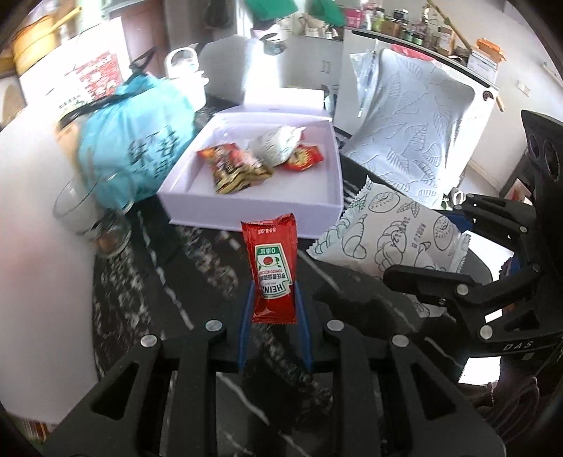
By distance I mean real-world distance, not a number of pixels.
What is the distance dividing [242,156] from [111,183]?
0.20m

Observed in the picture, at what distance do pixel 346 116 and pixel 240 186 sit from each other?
171.3cm

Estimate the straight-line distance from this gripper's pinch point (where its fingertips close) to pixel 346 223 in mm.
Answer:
62

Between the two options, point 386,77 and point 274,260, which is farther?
point 386,77

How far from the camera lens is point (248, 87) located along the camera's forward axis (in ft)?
1.76

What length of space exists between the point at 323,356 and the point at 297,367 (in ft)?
0.47

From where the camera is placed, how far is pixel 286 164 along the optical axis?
0.33 metres

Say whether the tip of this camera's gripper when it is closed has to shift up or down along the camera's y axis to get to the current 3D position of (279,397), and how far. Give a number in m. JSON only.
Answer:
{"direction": "down", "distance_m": 0.128}

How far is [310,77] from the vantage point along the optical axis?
1.92m

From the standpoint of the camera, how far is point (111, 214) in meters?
0.22

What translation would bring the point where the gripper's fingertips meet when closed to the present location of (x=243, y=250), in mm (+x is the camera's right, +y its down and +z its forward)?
(-38, -5, 127)

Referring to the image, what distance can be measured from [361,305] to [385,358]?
166mm

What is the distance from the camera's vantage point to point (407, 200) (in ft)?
0.41

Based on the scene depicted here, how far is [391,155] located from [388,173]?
0.09 metres

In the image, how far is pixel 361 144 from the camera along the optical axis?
31.48 inches

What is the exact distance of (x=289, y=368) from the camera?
0.18m

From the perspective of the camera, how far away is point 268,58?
162.3 centimetres

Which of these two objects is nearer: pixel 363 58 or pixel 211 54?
pixel 211 54

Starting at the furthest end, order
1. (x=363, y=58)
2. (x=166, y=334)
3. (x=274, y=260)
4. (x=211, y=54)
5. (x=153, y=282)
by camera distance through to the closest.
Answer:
1. (x=363, y=58)
2. (x=211, y=54)
3. (x=153, y=282)
4. (x=166, y=334)
5. (x=274, y=260)

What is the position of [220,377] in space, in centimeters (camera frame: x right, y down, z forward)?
(-5.3, 14.9, 16.9)

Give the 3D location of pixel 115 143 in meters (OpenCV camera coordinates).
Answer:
(-0.207, -0.107, 0.211)

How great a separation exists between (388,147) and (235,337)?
0.90 meters

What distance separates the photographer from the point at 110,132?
20.6cm

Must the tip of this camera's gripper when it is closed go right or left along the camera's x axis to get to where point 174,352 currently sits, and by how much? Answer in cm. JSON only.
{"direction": "left", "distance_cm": 3.7}

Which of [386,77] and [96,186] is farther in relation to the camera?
[386,77]

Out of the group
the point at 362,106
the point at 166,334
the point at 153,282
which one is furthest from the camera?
the point at 362,106

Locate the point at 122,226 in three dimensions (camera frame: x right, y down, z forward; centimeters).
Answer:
(-21.1, 0.1, 24.7)
